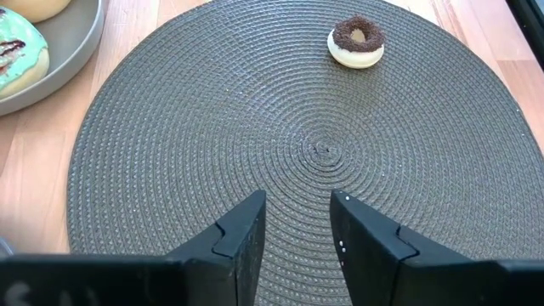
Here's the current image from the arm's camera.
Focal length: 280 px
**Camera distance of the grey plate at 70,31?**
23.6 centimeters or so.

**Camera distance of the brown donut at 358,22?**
24.0 centimeters or so.

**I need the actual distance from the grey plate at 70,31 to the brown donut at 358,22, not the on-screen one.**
They're about 25.0 centimeters apart.

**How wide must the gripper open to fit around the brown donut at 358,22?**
Approximately 4.4 centimeters.

